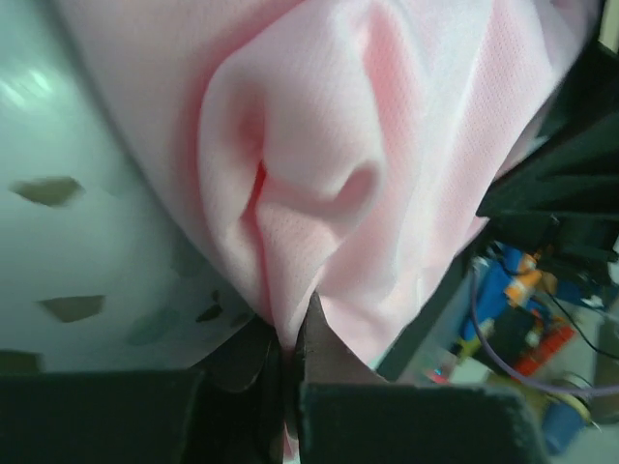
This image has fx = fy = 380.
Depth comparison between the surface at (489, 78) and the surface at (591, 170): which is farther?
surface at (591, 170)
From the viewpoint of this shot, is the surface at (178, 105) under 0.18 m away? Write 1 for yes and 0 for no.
1
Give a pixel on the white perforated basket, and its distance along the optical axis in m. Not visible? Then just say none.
none
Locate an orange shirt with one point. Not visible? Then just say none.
none
Where in the image do you see the pink cloth, and how far from the camera (in m)? Not visible? Then just say none.
(368, 174), 0.09 m
